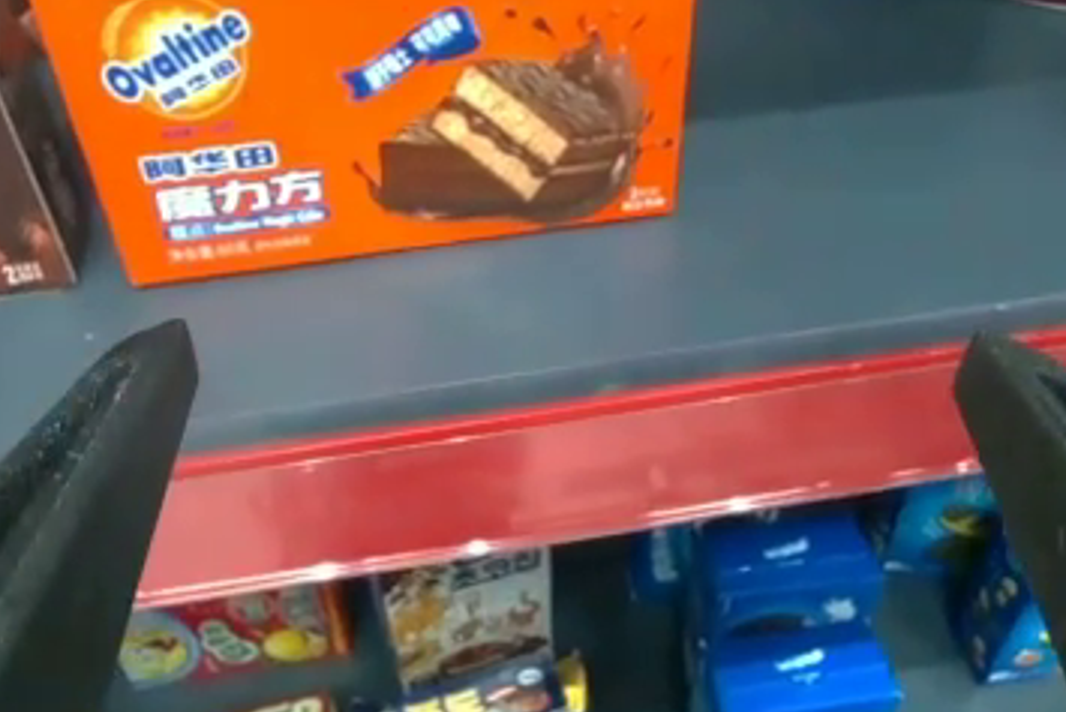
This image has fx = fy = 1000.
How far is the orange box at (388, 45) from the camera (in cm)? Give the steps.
True size: about 17.3 cm
Endpoints: (65, 91), (695, 3)
Size in the image = sqrt((695 - 65)^2 + (91 - 3)^2) = 636 px
Depth = focal length * true size / size in the image = 1000 * 17.3 / 636 = 27.2 cm
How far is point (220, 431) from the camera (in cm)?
26.9
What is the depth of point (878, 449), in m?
0.296
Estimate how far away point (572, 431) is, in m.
0.276
